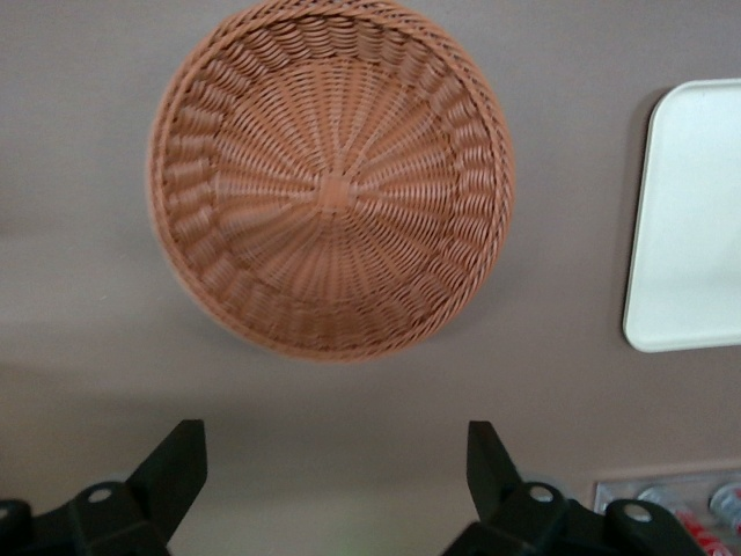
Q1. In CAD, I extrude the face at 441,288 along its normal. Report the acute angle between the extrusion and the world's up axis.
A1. 58 deg.

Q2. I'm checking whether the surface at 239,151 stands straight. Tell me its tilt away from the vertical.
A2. 84 deg.

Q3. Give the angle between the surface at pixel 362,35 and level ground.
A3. 65 deg.

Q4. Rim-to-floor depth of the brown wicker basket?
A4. 4.6 cm.

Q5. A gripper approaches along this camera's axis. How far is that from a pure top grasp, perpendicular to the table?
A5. 18 deg.

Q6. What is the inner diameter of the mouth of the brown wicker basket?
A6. 27.6 cm.

